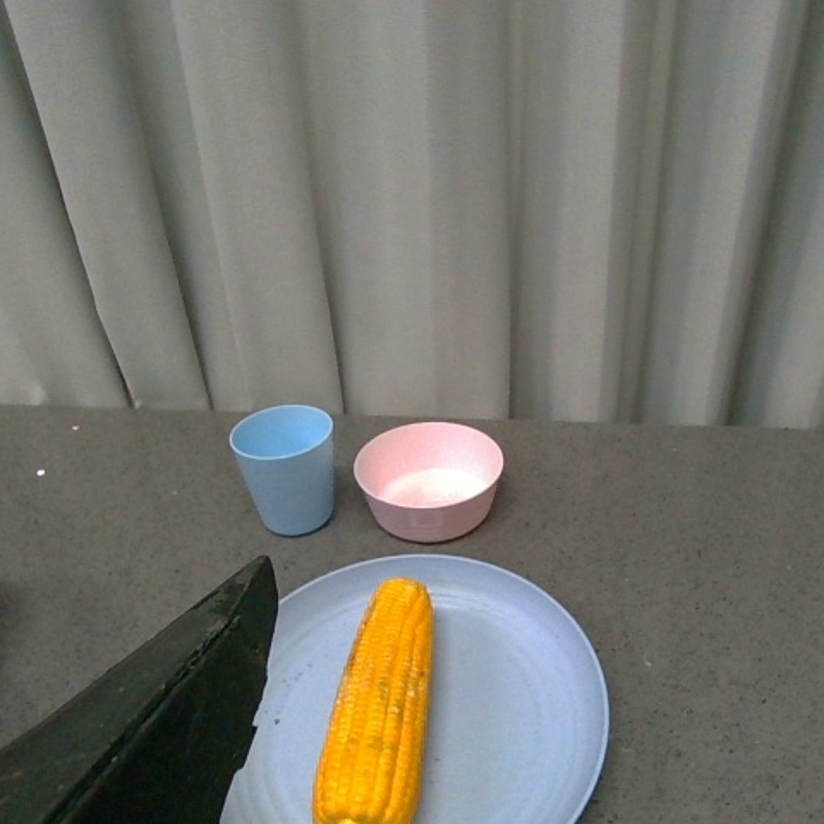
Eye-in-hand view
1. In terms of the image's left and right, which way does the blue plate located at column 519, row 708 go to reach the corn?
left
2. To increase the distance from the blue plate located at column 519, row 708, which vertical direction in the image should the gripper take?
up
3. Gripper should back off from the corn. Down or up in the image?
up
